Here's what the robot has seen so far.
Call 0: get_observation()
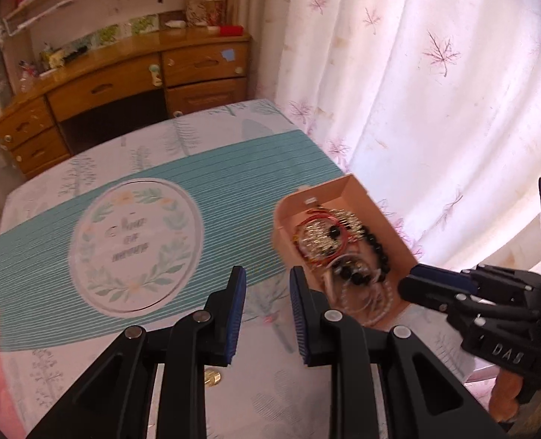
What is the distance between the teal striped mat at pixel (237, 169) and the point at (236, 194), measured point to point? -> Estimated: 1.9 inches.
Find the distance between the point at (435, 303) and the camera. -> Estimated at 4.4 inches.
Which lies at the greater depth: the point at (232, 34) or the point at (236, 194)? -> The point at (232, 34) lies farther out.
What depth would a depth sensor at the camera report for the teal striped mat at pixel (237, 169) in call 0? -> Around 13.5 inches.
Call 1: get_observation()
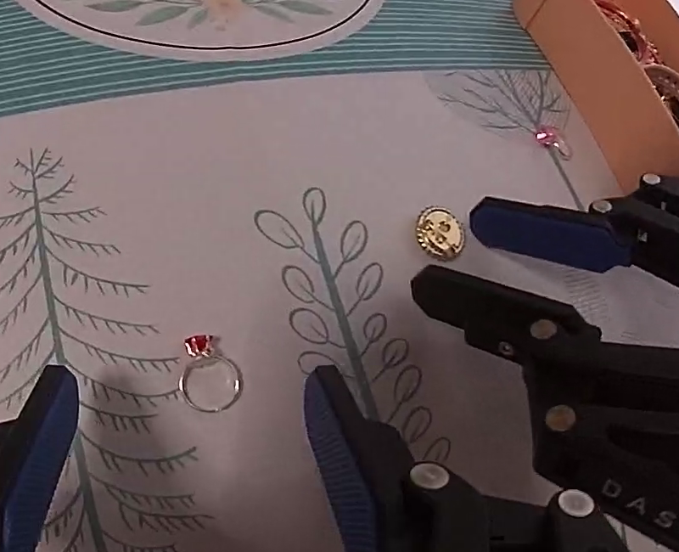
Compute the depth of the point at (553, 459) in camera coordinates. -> 4.1 inches or so.
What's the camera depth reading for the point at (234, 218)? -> Somewhere near 6.4 inches.
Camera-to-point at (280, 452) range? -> Estimated at 5.6 inches.
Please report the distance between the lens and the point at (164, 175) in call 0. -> Around 12.7 inches.
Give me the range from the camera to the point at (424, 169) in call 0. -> 13.4 inches.
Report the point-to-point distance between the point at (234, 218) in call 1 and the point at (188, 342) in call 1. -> Just about 1.7 inches.
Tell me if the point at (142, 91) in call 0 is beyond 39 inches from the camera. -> Nope
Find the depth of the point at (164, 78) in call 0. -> I'd say 26.7 inches.
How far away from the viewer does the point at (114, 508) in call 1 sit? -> Close to 4.8 inches.
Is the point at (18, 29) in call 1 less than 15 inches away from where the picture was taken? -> Yep
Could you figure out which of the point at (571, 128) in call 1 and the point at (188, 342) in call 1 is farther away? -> I'd go with the point at (571, 128) in call 1.
